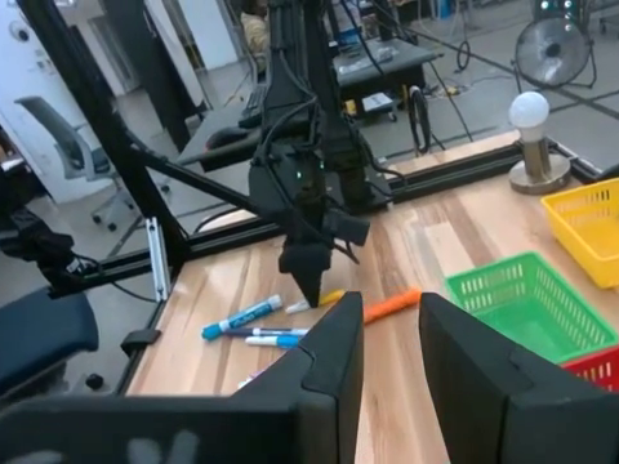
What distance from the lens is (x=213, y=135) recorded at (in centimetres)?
125.6

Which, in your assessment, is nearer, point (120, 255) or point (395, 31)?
point (120, 255)

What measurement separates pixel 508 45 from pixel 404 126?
1850 millimetres

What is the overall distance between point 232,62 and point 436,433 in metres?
4.559

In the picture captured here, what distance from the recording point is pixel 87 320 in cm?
139.2

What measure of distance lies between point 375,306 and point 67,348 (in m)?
1.123

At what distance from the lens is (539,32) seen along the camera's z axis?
10.029 ft

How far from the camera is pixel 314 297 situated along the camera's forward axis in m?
0.575

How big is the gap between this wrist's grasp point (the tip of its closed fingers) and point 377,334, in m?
0.424

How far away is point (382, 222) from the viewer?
0.733 m

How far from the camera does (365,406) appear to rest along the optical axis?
0.433 metres

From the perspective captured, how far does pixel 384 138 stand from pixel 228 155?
2.235 metres

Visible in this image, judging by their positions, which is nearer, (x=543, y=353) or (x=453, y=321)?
(x=453, y=321)

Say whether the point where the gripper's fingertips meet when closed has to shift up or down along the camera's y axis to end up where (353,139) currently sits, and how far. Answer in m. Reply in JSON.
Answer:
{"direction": "up", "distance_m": 0.177}

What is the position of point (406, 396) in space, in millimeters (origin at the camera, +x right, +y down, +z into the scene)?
(103, 172, 426)

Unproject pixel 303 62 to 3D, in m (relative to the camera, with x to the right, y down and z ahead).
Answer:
(-0.006, -0.219, 0.543)

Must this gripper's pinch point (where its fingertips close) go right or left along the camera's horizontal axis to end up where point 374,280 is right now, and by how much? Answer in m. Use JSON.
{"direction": "right", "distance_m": 0.075}

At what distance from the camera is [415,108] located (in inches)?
63.67

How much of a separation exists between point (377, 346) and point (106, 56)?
4.346 m

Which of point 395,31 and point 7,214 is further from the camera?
point 395,31

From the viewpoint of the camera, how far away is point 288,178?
47.1 cm

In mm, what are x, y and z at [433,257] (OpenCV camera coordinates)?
(186, 37, 603)

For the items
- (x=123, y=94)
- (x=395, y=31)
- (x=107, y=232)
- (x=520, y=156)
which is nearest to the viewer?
(x=520, y=156)

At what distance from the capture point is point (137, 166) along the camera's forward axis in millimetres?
737

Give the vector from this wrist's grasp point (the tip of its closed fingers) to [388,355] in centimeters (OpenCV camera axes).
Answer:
(7.2, 12.5, 37.2)

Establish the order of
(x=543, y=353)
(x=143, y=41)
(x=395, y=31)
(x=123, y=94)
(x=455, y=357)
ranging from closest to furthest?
(x=455, y=357)
(x=543, y=353)
(x=395, y=31)
(x=143, y=41)
(x=123, y=94)

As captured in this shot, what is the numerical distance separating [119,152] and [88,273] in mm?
293
